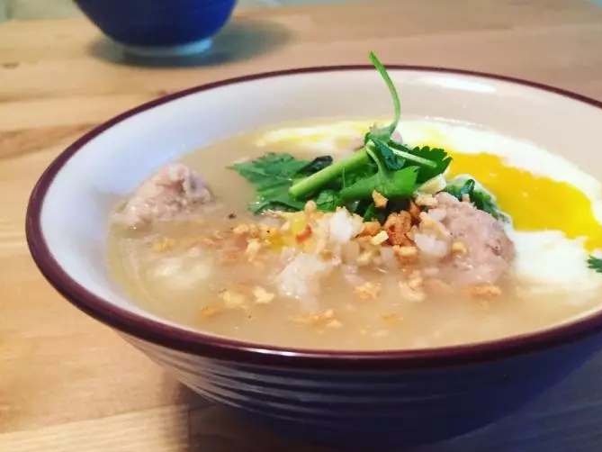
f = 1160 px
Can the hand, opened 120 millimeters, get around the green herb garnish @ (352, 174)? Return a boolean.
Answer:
True
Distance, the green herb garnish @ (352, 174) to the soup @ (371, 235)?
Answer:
22 millimeters.
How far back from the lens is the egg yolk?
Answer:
322 millimeters.
